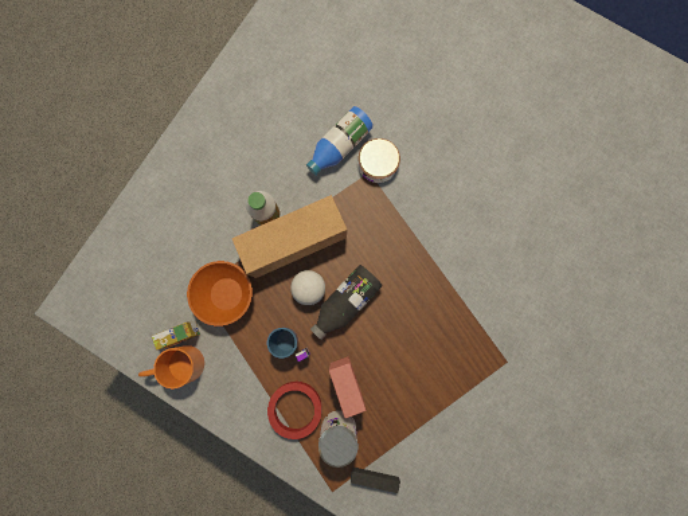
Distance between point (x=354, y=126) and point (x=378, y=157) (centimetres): 7.7
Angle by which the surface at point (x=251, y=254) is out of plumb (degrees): 90
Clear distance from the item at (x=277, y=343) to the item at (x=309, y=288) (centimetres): 5.1
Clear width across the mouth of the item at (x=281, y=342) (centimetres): 4.8
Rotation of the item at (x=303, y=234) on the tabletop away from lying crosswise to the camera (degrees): 24
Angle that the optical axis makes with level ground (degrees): 83
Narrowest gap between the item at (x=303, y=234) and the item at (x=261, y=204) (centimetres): 1.1
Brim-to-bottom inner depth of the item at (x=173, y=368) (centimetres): 6.4
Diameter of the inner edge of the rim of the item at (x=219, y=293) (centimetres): 11.4
